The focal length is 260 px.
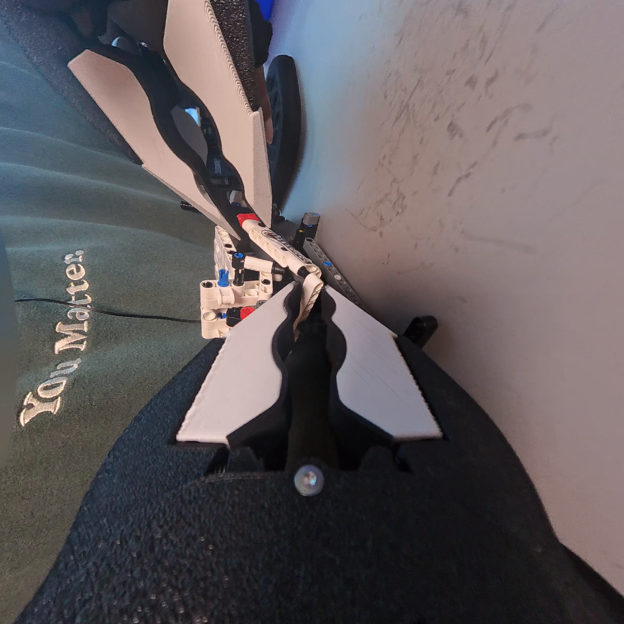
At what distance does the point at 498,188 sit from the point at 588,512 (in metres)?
0.098

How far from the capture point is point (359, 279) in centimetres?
17.5

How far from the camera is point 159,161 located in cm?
13.7

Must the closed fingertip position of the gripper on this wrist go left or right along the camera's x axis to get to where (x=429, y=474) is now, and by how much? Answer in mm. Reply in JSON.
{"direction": "right", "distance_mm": 25}

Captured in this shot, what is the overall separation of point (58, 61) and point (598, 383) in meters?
0.223

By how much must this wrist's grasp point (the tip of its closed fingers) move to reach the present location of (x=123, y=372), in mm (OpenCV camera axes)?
(-112, 50, 3)

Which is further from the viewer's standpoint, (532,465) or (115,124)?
(115,124)

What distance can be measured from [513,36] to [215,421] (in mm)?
144

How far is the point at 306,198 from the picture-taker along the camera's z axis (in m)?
0.258

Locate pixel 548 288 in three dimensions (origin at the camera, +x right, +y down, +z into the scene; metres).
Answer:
(0.069, -0.007, 0.077)

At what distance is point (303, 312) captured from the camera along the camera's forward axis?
0.146 m

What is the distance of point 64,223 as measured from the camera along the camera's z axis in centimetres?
20.0

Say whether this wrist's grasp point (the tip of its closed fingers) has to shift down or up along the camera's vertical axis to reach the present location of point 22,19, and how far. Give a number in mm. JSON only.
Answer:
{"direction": "up", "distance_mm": 99}

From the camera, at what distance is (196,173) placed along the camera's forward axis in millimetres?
140

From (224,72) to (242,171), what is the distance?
0.040m

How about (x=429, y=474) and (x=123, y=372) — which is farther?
(x=123, y=372)

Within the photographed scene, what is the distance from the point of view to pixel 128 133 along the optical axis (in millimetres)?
128

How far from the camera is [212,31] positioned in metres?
0.103

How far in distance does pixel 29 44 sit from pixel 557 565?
22.7cm

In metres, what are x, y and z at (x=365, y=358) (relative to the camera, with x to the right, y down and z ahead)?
(0.018, 0.015, 0.086)

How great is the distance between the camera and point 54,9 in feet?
0.320

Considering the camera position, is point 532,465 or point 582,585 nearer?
point 582,585

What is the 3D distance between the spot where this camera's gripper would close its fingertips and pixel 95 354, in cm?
13.6

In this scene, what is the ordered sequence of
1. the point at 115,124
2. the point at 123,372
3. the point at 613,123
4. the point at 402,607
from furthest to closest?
the point at 123,372, the point at 115,124, the point at 613,123, the point at 402,607

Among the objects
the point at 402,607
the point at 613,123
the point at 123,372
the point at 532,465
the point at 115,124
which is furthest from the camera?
the point at 123,372

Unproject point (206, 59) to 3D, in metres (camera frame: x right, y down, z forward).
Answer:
(-0.044, -0.105, 0.109)

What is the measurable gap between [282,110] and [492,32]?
217mm
